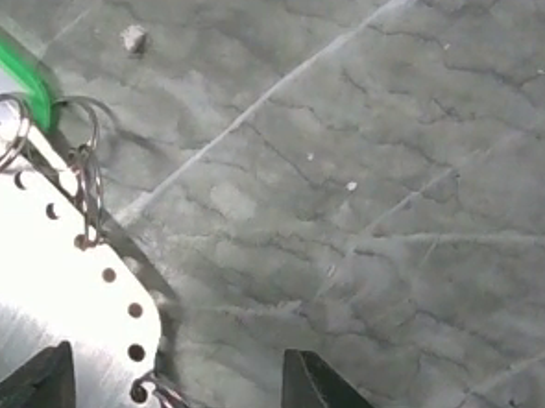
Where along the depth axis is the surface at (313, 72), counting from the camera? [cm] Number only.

16.7

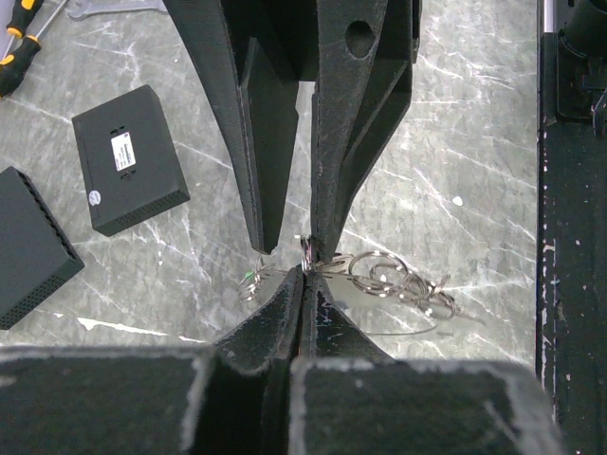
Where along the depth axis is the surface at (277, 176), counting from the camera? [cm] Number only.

15.9

